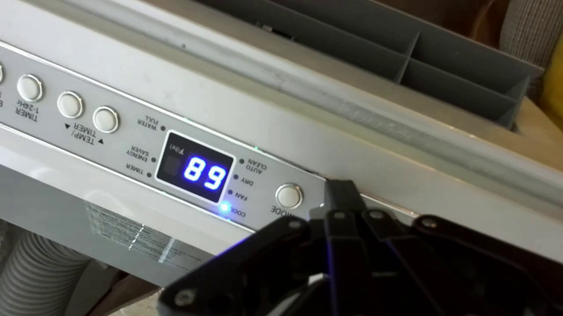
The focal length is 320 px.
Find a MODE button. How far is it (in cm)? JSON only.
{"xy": [288, 196], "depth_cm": 18.4}
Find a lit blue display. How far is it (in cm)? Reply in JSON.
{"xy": [196, 166], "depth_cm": 18.7}
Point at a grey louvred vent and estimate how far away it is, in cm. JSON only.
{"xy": [409, 57], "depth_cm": 21.8}
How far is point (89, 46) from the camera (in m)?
0.180
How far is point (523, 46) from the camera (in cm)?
45.2
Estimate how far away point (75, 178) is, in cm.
19.9
